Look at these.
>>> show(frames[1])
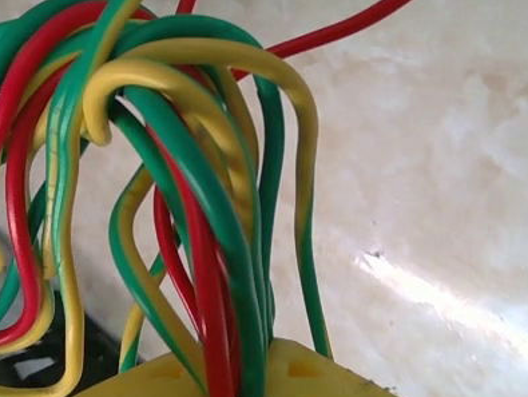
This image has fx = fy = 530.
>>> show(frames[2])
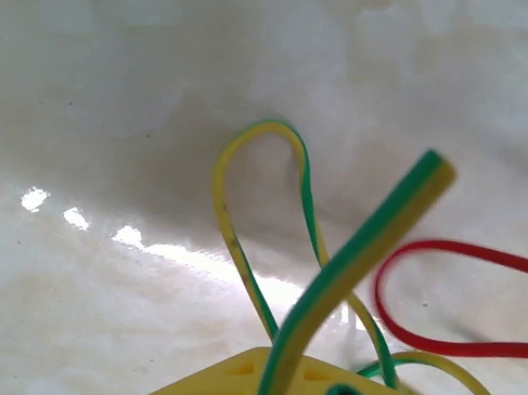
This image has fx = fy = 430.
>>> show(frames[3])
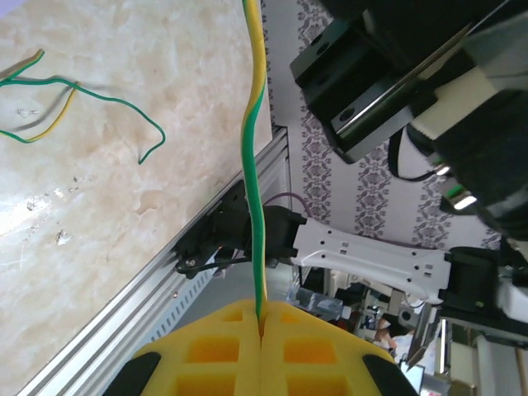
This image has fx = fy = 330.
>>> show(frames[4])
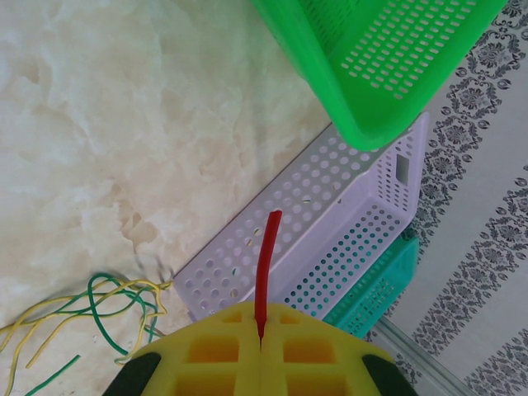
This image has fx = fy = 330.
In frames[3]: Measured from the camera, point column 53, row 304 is 30.4 cm away.
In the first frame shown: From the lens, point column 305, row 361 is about 8.4 cm away.
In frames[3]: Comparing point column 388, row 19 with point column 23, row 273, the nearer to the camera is point column 388, row 19.
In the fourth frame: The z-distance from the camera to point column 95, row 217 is 25.0 cm.
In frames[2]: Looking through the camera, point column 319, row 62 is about 10.6 cm away.
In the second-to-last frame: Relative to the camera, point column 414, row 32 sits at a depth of 8.8 cm.
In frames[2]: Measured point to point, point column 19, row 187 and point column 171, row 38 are 5.4 cm apart.
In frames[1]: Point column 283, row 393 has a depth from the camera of 7.5 cm.
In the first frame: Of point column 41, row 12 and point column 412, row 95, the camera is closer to point column 41, row 12.
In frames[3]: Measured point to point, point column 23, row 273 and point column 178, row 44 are 29.6 cm apart.
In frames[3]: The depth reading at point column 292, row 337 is 7.2 cm.
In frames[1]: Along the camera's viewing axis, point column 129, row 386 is 7.6 cm out.
